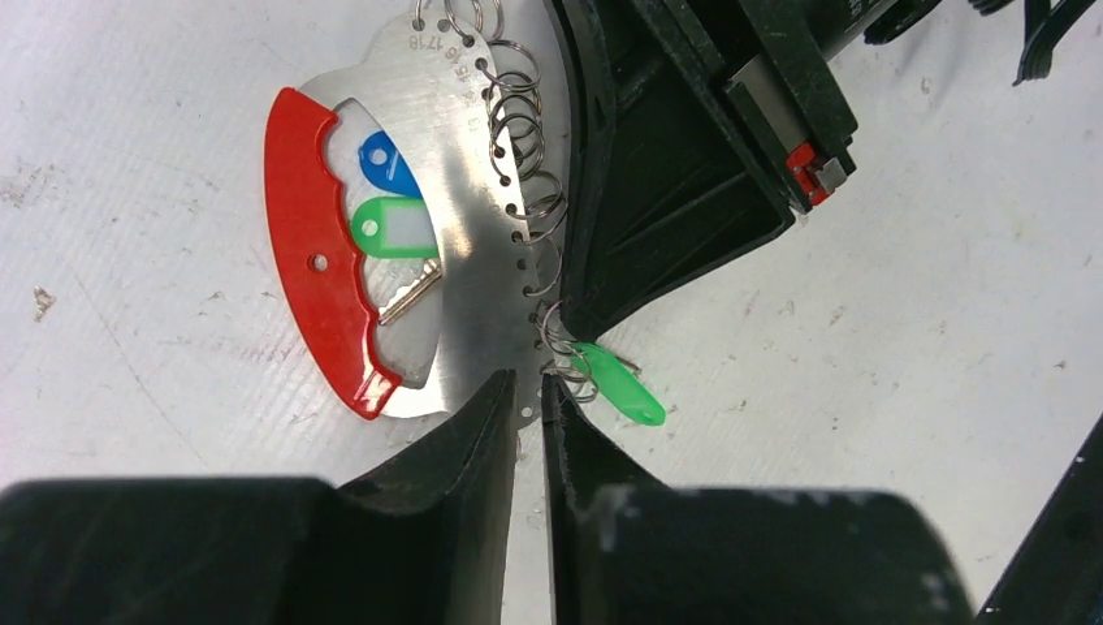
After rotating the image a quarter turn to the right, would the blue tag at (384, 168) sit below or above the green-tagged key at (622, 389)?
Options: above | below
above
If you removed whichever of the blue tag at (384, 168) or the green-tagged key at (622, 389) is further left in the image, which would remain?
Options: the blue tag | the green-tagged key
the green-tagged key
